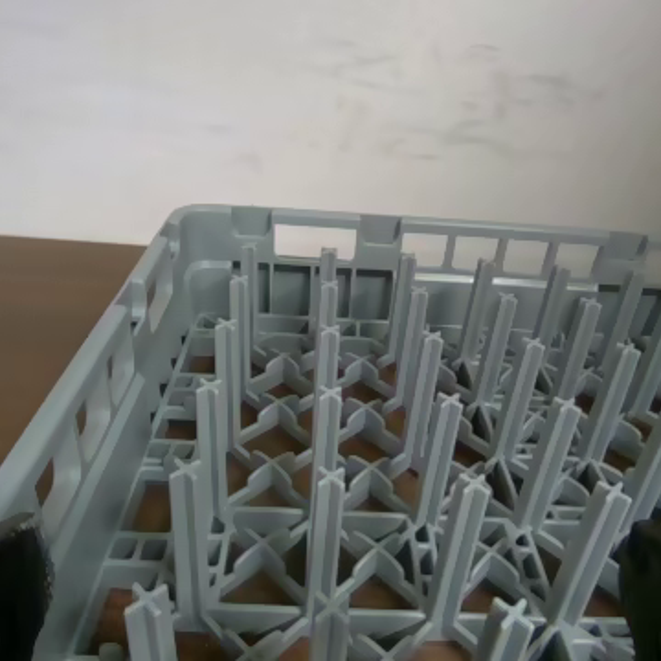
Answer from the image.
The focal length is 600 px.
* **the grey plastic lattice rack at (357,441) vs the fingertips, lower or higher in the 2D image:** higher
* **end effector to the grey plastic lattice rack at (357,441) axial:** 23 centimeters
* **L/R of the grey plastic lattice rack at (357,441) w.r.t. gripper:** right
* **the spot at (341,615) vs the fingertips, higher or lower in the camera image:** lower
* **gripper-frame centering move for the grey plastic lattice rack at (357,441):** right by 1 centimeter, down by 14 centimeters
